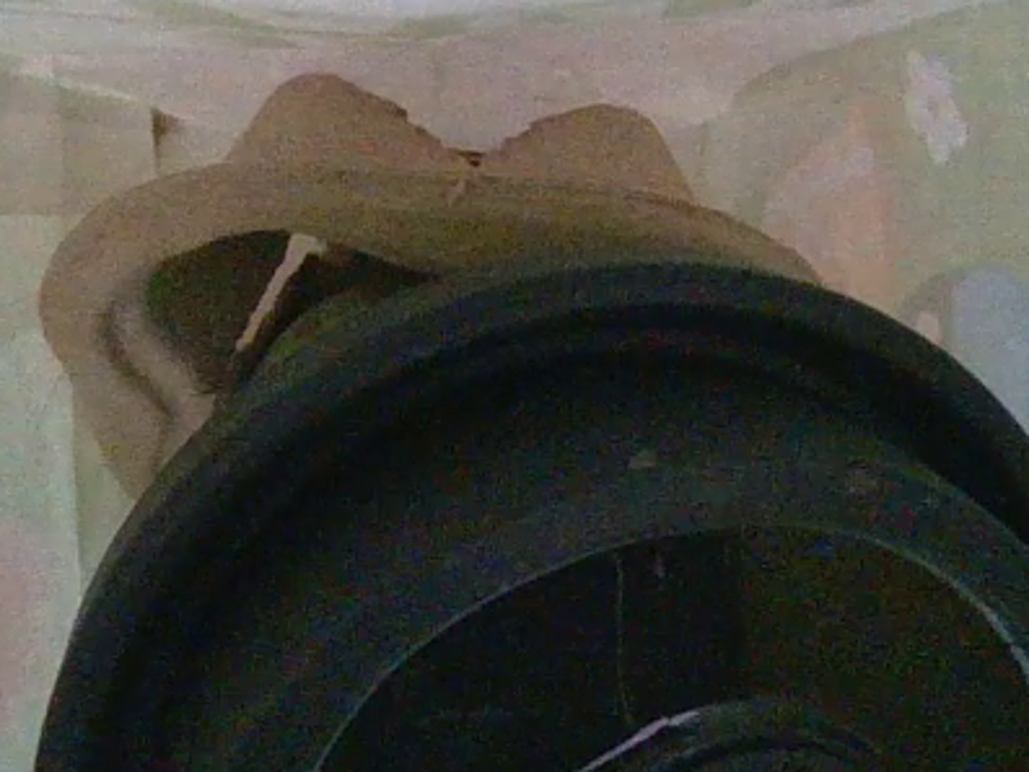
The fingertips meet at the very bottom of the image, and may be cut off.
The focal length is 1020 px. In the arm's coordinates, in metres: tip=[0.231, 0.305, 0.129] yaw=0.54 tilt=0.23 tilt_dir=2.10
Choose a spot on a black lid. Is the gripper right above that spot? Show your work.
Black lid: pixel (600, 648)
Going straight down, the gripper lands at: (491, 768)
Gap right in the picture ≈ 0.007 m
Gap up in the picture ≈ 0.021 m
Picture right, in the arm's axes = (cos(yaw), sin(yaw)) = (cos(0.54), sin(0.54)) = (0.858, 0.514)
Picture up, in the arm's axes = (-sin(yaw), cos(yaw)) = (-0.514, 0.858)
Move = gap right * picture right + gap up * picture up = 0.007 * (0.858, 0.514) + 0.021 * (-0.514, 0.858) = (-0.005, 0.022) m
Goal = tip + move = (0.231, 0.305) + (-0.005, 0.022) = (0.226, 0.327) m
Distance to move = sqrt((-0.005)^2 + 0.022^2) = 0.023 m
Lined up (within 0.02 m)? 0.023 >= 0.02, so no
